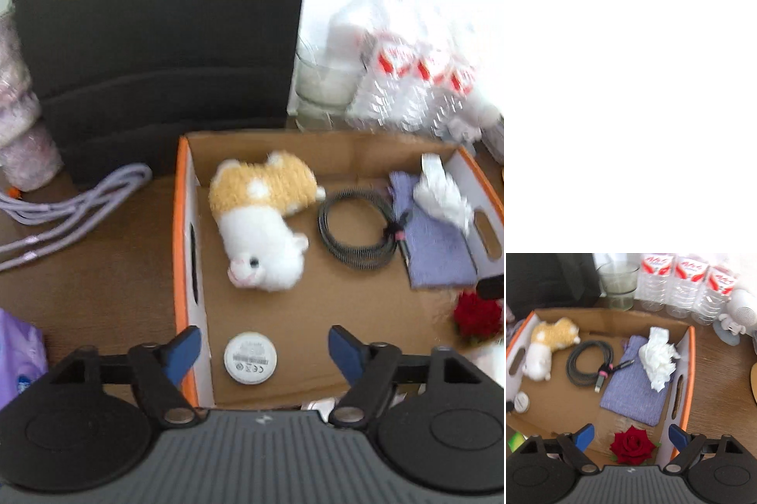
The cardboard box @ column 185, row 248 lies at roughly 19 cm from the camera.
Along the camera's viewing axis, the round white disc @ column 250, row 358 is 21 cm out.
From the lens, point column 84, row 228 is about 26 cm away.
